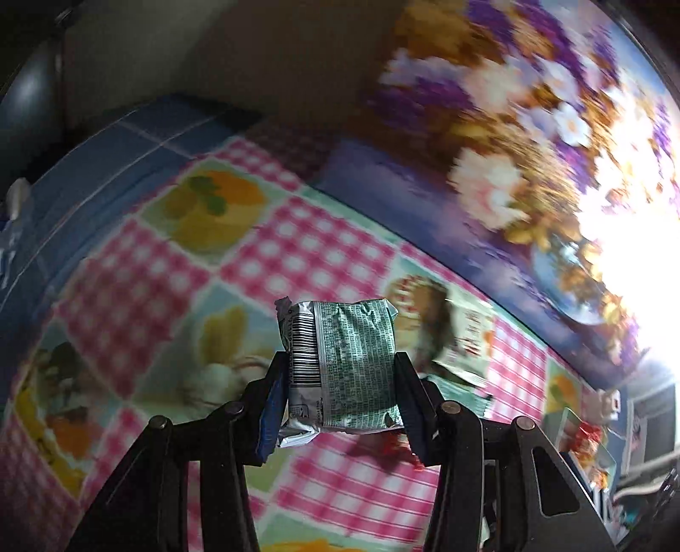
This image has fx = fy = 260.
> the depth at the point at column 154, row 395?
About 0.143 meters from the camera.
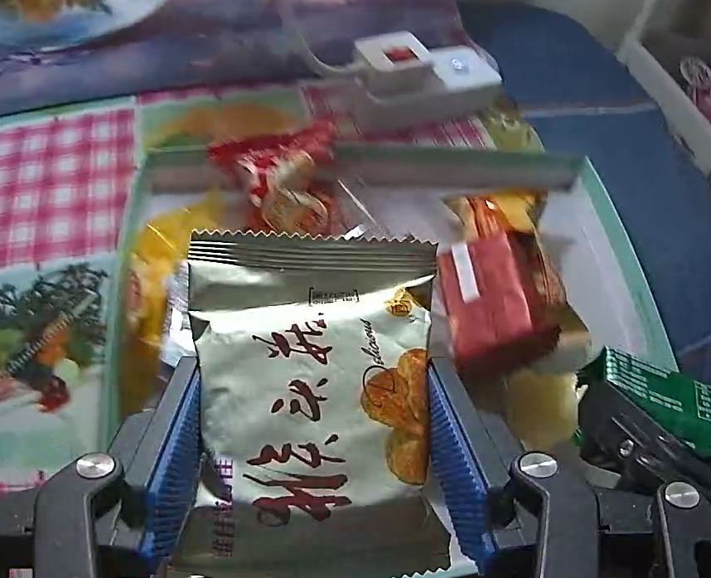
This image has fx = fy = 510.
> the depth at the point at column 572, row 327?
About 0.254 meters from the camera.
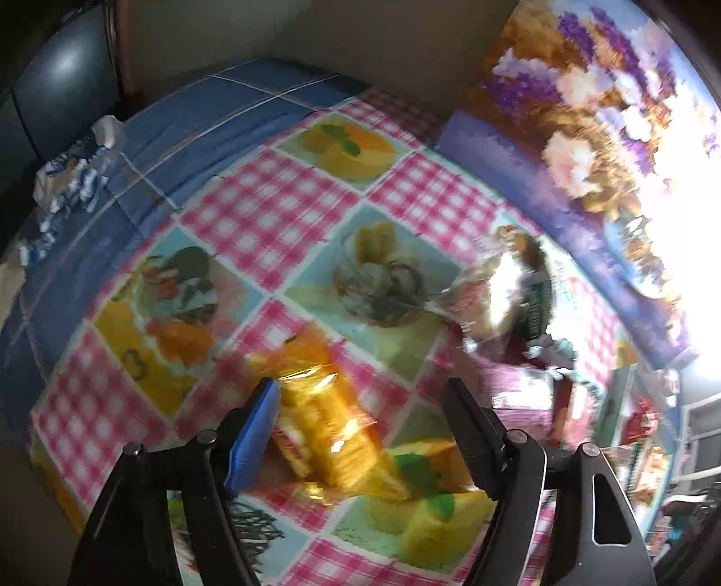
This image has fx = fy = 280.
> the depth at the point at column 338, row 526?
About 0.146 meters from the camera.
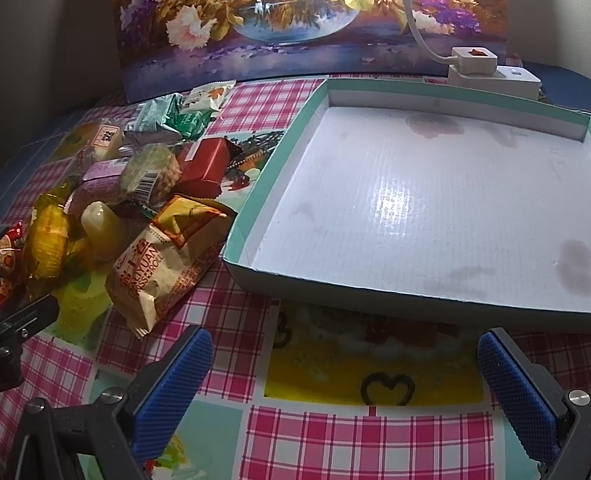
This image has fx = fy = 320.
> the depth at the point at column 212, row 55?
About 0.405 meters from the camera.
